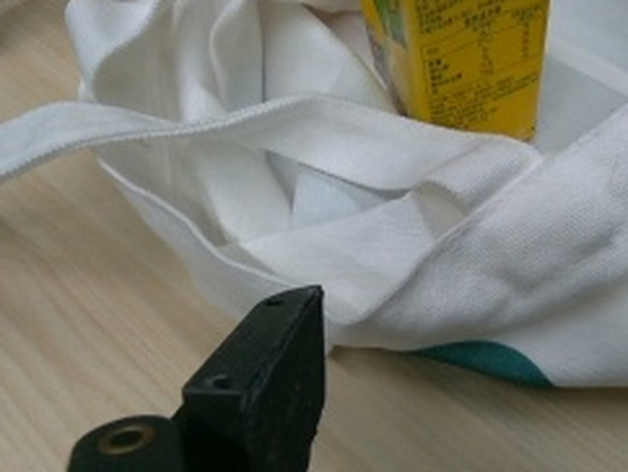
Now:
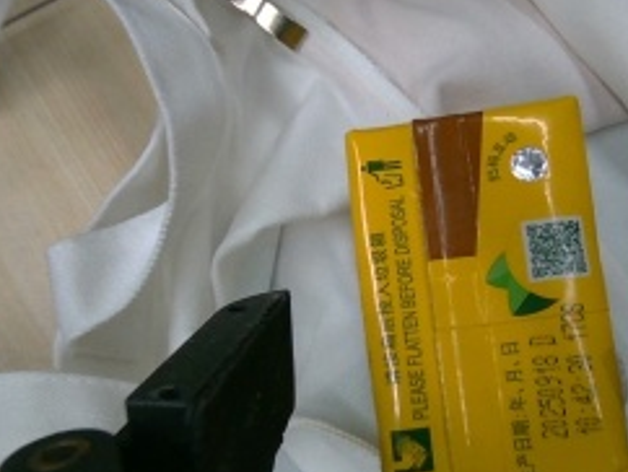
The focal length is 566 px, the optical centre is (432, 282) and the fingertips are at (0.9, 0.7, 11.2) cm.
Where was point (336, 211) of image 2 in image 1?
out of view
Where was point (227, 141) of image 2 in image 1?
out of view
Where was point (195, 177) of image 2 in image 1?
out of view
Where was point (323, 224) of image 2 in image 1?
[298, 16]
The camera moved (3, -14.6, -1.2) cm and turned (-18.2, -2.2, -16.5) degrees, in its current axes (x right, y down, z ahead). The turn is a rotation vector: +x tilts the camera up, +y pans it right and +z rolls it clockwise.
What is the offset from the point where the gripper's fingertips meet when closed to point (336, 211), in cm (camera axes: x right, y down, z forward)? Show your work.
Same point in image 1: out of view, so can't triangulate
Depth ≈ 17.2 cm
Right of the camera = (x - centre x) · depth / focal length = (336 - 432) · 17.2 / 566 = -2.9 cm
Down from the camera = (y - centre y) · depth / focal length = (211 - 282) · 17.2 / 566 = -2.2 cm
Offset = (right, down, depth) - fingertips = (-2.9, -2.2, 17.2) - (0.9, 0.7, 11.2) = (-3.8, -2.9, 6.0) cm
Between the fingers? no
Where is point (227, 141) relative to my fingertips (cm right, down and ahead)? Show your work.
Same point in image 1: out of view, so can't triangulate
Depth ≈ 16.2 cm
Right of the camera = (x - centre x) · depth / focal length = (227 - 432) · 16.2 / 566 = -5.9 cm
Down from the camera = (y - centre y) · depth / focal length = (141 - 282) · 16.2 / 566 = -4.0 cm
Offset = (right, down, depth) - fingertips = (-5.9, -4.0, 16.2) - (0.9, 0.7, 11.2) = (-6.8, -4.7, 5.0) cm
Between the fingers? no
